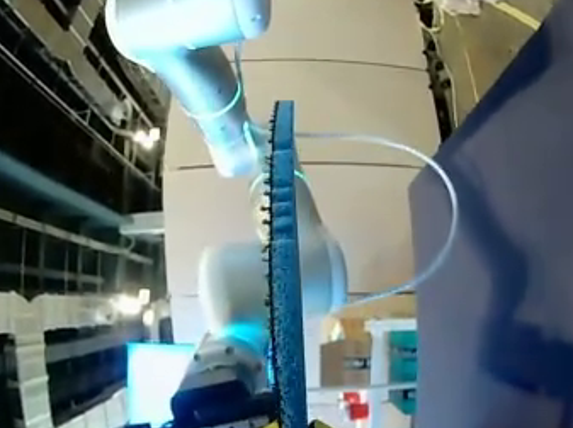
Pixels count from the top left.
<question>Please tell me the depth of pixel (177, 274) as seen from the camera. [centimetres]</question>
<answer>216.6 centimetres</answer>
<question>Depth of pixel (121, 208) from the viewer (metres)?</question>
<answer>6.372 metres</answer>
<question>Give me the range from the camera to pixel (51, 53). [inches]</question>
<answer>155.0 inches</answer>
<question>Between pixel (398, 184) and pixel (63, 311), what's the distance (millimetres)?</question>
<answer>4929 millimetres</answer>
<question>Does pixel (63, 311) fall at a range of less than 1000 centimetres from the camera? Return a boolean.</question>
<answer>true</answer>
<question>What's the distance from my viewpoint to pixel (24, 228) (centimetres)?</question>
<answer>416.9 centimetres</answer>
